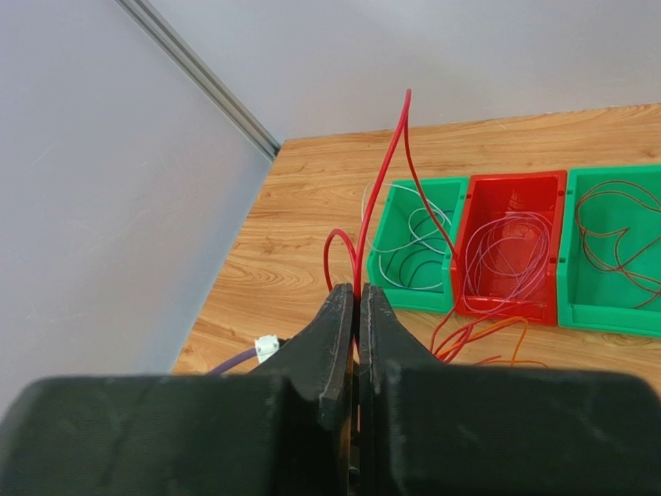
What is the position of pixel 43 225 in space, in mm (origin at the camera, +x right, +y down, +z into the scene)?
(-439, -35, 702)

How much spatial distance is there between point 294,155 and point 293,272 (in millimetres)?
303

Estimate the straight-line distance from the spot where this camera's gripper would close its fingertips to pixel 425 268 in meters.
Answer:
0.512

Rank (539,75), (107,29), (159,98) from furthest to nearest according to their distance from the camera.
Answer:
(159,98), (107,29), (539,75)

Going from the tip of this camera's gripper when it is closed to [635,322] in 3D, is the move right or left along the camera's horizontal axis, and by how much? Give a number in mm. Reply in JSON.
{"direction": "right", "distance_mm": 303}

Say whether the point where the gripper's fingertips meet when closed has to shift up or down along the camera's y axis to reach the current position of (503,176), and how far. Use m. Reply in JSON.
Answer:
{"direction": "up", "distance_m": 0.109}

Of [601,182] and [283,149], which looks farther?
[283,149]

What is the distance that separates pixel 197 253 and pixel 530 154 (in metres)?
0.642

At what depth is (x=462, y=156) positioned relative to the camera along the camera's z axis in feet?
2.345

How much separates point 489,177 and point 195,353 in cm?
59.1

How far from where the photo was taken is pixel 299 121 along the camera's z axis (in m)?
0.933

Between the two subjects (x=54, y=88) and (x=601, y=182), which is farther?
(x=54, y=88)

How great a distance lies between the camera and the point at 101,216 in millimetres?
767

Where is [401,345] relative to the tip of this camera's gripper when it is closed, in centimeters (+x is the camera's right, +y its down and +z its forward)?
(0.7, 0.4, -5.8)

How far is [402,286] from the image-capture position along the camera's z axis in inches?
24.61

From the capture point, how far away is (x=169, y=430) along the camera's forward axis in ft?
0.107

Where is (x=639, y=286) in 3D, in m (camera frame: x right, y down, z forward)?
(0.349, 0.043, 0.477)

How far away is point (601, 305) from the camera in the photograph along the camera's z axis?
1.605 feet

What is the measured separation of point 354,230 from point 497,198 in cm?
25.3

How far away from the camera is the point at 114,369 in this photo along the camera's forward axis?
792mm

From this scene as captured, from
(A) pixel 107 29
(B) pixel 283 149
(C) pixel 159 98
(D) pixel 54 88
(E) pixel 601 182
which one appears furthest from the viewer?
(B) pixel 283 149

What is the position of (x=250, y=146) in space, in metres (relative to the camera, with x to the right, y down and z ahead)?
(-0.177, -0.227, 1.003)

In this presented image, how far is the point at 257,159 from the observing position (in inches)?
40.24

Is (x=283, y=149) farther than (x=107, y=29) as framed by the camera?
Yes

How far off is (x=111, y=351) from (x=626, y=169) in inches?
32.24

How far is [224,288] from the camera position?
0.869m

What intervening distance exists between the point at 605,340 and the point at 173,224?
0.736 metres
